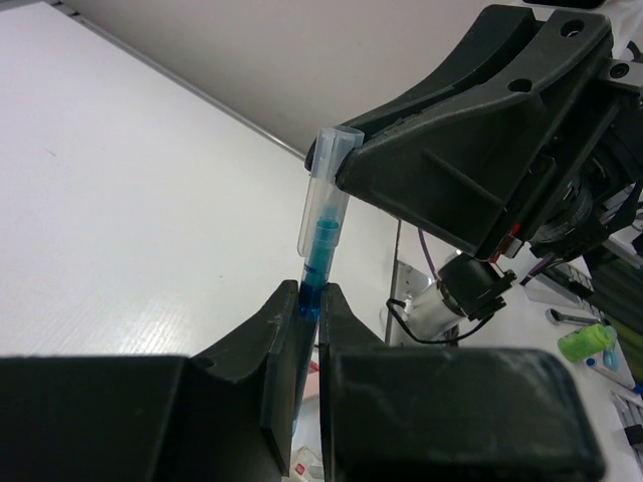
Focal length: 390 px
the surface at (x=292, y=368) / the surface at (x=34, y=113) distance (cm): 54.5
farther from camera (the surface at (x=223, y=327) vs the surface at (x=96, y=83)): surface at (x=96, y=83)
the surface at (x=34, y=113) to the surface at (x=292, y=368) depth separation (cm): 36.5
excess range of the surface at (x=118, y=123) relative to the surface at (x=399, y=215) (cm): 40.7
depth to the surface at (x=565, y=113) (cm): 14.8
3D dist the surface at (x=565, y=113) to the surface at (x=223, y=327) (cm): 37.8
